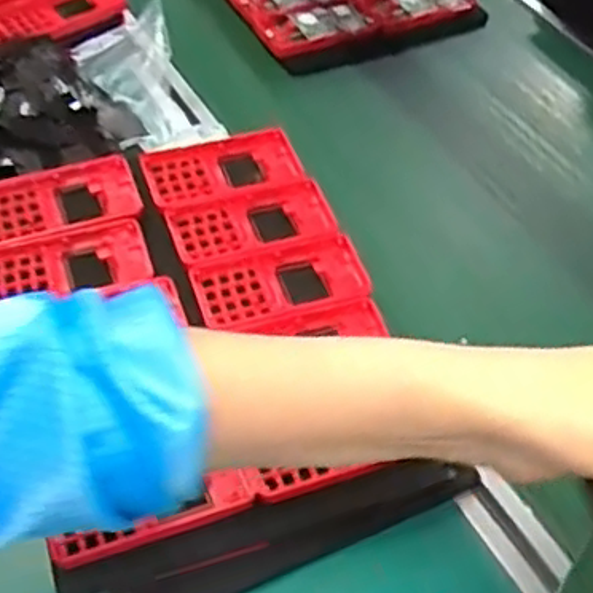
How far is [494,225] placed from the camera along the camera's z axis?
3.041ft

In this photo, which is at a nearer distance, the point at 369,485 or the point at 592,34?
the point at 369,485

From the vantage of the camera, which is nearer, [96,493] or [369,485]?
[96,493]

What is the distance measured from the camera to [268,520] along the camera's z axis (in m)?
0.534

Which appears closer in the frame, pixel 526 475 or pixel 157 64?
pixel 526 475

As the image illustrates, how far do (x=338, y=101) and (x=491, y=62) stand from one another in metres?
0.168

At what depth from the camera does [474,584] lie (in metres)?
0.576

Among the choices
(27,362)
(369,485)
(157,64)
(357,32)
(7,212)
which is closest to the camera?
(27,362)

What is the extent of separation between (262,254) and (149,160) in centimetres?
13.6

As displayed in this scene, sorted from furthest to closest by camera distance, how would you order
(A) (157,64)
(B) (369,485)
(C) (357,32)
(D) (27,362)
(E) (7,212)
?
1. (C) (357,32)
2. (A) (157,64)
3. (E) (7,212)
4. (B) (369,485)
5. (D) (27,362)

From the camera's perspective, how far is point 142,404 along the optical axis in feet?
1.102

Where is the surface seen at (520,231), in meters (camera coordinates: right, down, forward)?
(0.231, -0.067, 0.931)

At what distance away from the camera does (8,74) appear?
2.396 feet

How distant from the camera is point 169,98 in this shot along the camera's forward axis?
0.845 metres

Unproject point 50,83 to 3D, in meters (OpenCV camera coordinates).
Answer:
(-0.204, -0.176, 0.739)

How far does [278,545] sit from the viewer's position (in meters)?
0.540

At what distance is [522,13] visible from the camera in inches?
39.37

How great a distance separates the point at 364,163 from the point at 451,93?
110mm

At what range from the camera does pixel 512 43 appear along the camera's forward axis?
95.9 centimetres

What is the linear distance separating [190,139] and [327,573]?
1.250ft

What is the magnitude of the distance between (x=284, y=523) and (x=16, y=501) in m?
0.221

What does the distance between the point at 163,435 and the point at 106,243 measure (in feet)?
1.165

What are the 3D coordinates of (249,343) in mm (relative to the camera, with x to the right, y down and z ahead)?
(-19, 19, 369)
